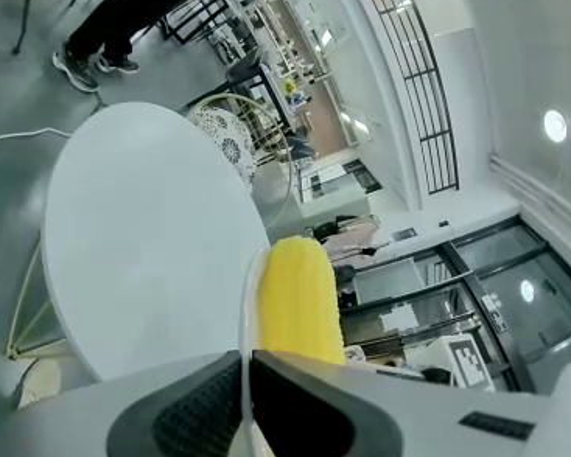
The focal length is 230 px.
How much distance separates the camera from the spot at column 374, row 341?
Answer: Roughly 12.0 feet.
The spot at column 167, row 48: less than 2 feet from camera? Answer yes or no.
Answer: No.
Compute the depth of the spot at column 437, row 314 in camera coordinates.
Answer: Roughly 11.9 feet.
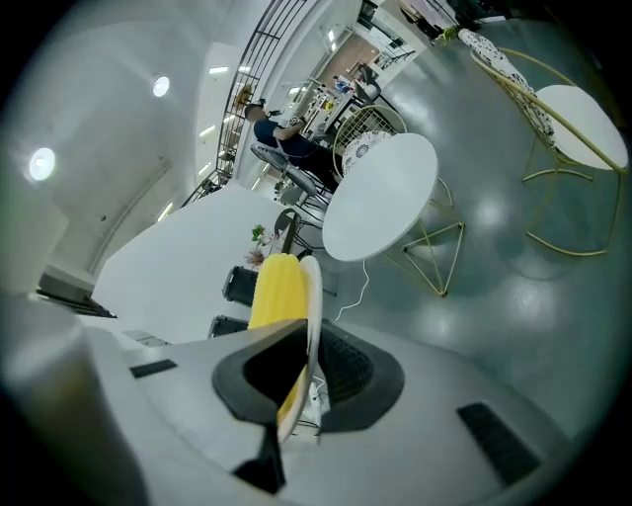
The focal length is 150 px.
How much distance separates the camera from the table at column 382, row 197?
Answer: Roughly 1.3 feet.
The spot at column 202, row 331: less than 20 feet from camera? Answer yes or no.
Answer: Yes.
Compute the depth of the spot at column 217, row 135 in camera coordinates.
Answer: Roughly 13.7 feet.
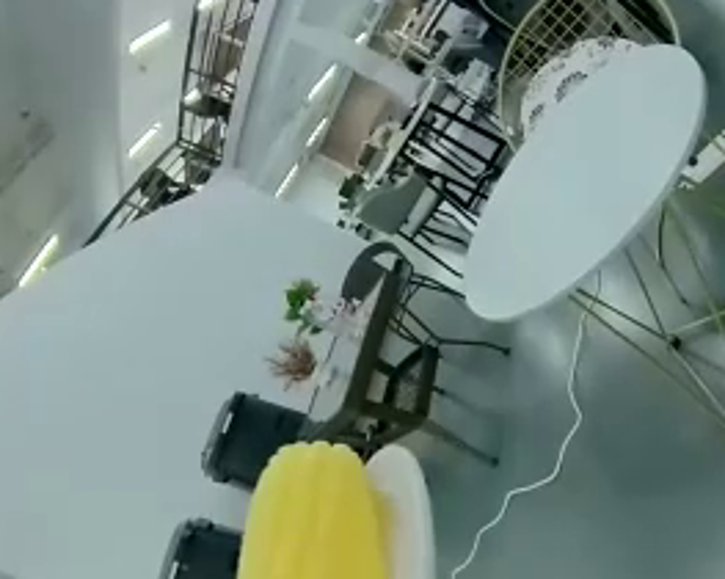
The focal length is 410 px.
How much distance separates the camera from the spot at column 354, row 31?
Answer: Roughly 17.1 feet.
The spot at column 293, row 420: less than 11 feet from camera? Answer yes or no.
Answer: Yes.
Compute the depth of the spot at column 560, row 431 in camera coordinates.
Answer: Roughly 3.9 feet.
